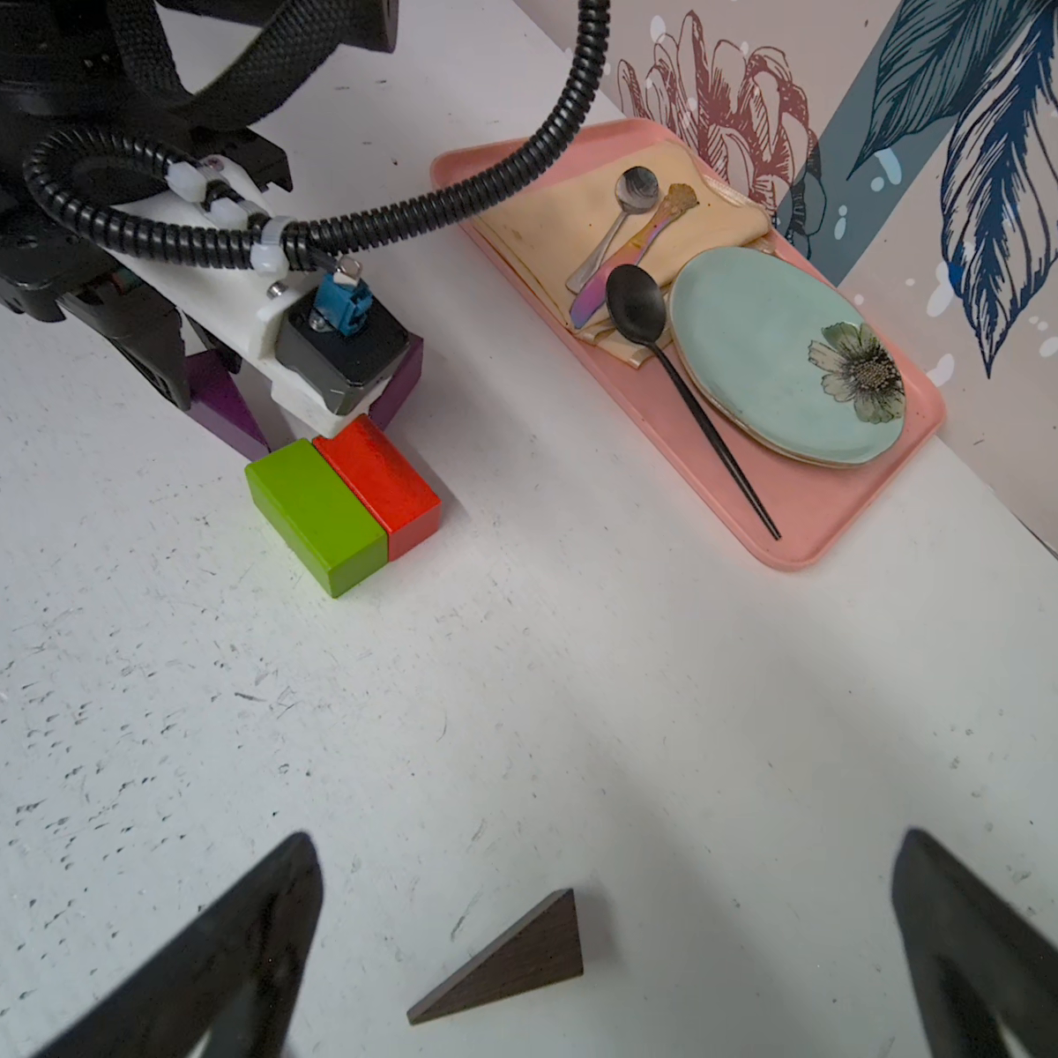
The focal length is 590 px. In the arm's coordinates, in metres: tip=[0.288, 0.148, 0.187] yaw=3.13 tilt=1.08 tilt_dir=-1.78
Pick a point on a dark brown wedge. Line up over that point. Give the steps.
Dark brown wedge: pixel (510, 963)
Spot straight below the gripper: (457, 904)
Error right in the picture ~ 0.017 m
Error up in the picture ~ -0.017 m
Picture right, in the arm's axes = (cos(yaw), sin(yaw)) = (cos(3.13), sin(3.13)) = (-1.000, 0.012)
Picture up, in the arm's axes = (-sin(yaw), cos(yaw)) = (-0.012, -1.000)
Move = error right * picture right + error up * picture up = 0.017 * (-1.000, 0.012) + (-0.017) * (-0.012, -1.000) = (-0.017, 0.017) m
Goal = tip + move = (0.288, 0.148) + (-0.017, 0.017) = (0.271, 0.165) m
Length of the move = sqrt((-0.017)**2 + 0.017**2) = 0.024 m
Lined up before the move (within 0.02 m)? 0.024 >= 0.02, so no
